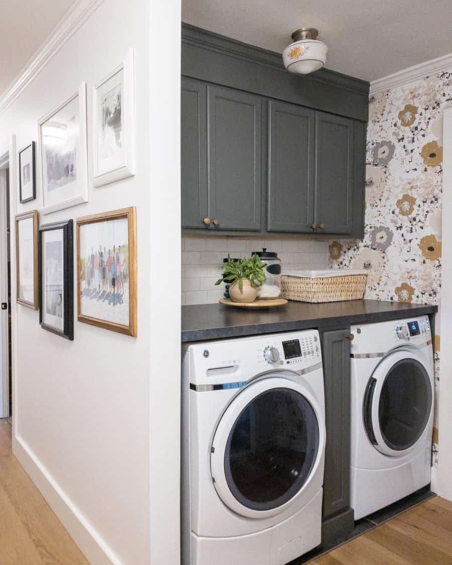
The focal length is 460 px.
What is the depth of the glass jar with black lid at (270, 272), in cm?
248.8
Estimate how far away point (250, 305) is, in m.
2.34
